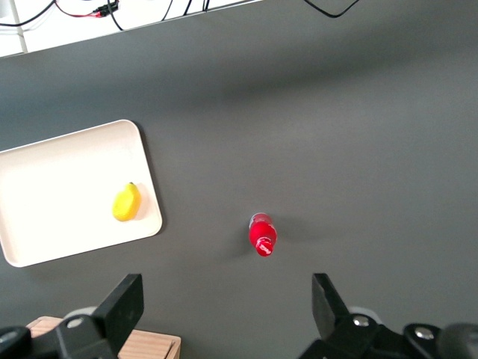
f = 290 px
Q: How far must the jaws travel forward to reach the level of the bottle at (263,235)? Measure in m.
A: 0.341
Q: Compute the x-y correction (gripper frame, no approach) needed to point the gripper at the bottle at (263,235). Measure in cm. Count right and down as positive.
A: [+4.4, +8.8]
